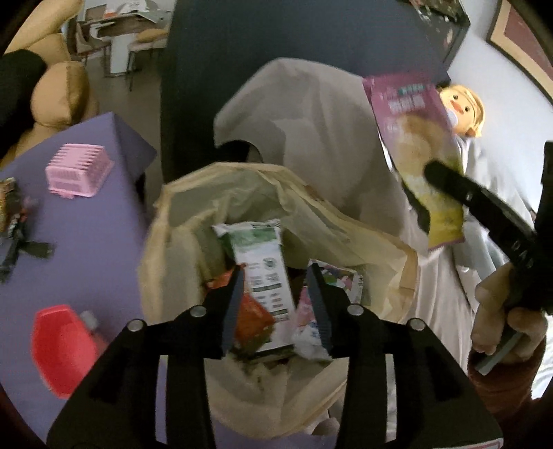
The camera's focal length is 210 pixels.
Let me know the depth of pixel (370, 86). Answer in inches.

Pixel (370, 86) sits about 4.8 inches away.

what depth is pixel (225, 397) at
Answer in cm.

Approximately 9.2 centimetres.

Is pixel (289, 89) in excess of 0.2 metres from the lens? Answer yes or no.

yes

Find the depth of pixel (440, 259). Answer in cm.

Maybe 38.1 centimetres.

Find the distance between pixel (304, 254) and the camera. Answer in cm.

The camera is 26.7 centimetres from pixel (304, 254).

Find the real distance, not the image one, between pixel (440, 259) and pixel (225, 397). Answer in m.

Looks like 0.513 metres.

